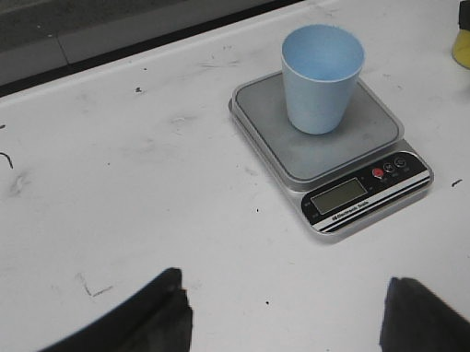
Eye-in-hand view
Operator: If you kept only the pixel columns with index above width / 2, would the part of the scale at column 345, row 179 still be visible?
Robot: yes
Operator: A hand reaching in from which edge of the photo is more likely to knock the cup, left or right?
Robot: right
